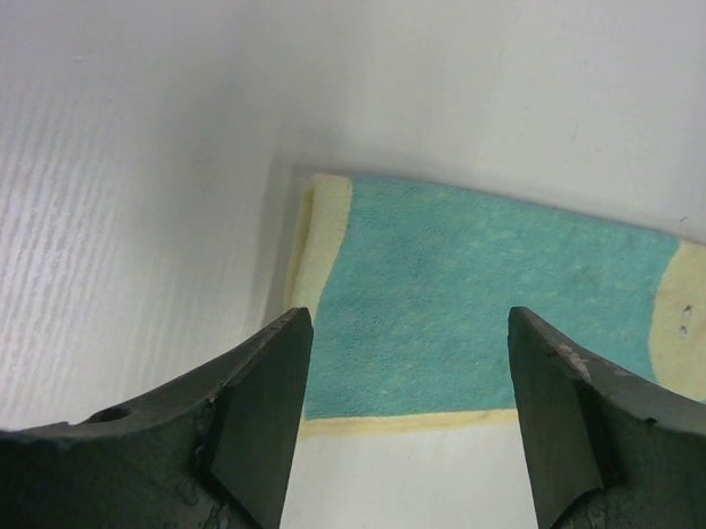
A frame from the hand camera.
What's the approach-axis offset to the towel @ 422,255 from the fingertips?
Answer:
76mm forward.
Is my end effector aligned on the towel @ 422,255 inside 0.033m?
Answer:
no
